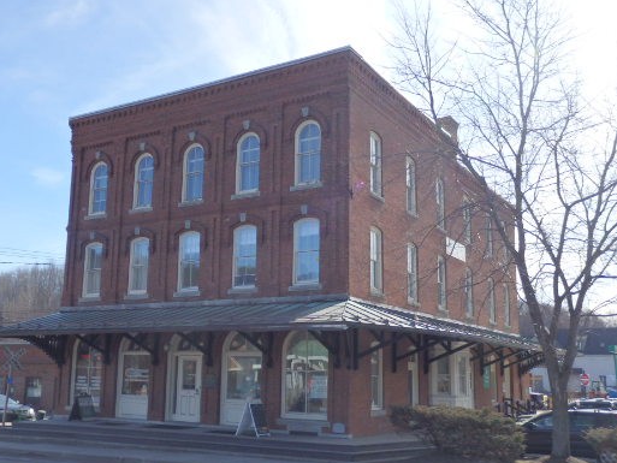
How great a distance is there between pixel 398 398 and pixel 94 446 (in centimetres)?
971

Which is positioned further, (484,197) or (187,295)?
(187,295)

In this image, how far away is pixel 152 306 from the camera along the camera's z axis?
24.9 metres

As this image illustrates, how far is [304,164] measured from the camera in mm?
22941

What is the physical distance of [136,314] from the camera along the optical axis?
2396 cm

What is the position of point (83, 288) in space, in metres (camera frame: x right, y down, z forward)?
(-8.62, 2.16, 27.02)

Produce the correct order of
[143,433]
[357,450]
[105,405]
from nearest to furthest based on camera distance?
[357,450]
[143,433]
[105,405]

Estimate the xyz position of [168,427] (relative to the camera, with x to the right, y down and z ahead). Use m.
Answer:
(-4.40, 6.18, 22.19)

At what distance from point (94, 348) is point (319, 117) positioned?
11.8 m

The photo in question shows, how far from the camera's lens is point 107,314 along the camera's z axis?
25.0m

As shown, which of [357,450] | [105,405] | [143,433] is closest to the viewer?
[357,450]

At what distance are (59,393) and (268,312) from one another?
423 inches

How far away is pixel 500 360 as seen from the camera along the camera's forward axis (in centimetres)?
3143

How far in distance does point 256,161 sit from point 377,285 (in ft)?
18.9

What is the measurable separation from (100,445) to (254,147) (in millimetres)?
10679

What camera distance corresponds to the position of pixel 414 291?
25.7 meters

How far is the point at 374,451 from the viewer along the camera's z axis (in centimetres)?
1778

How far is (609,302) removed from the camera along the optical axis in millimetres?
17486

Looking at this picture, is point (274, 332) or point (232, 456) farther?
point (274, 332)

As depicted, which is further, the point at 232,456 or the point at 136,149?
the point at 136,149

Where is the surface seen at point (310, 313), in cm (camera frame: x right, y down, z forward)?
(6, 223, 1940)

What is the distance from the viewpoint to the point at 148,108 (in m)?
26.6

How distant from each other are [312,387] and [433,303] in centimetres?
848
